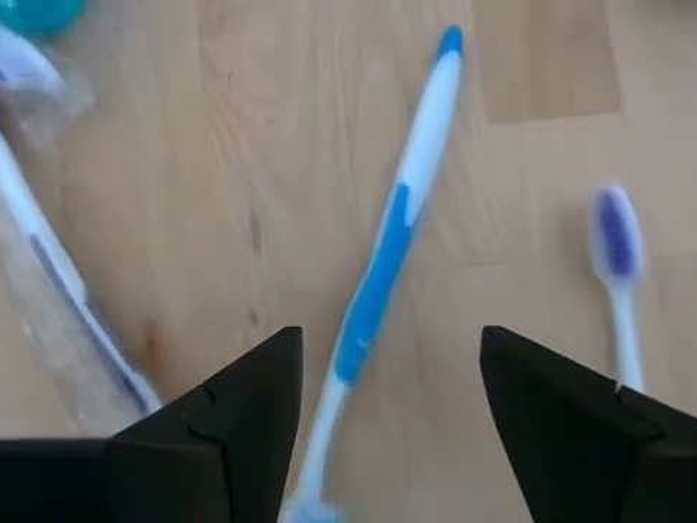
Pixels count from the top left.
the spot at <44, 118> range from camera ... 14.9 cm
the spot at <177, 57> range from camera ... 15.4 cm
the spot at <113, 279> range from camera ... 14.4 cm
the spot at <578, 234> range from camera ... 15.4 cm
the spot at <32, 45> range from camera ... 14.2 cm
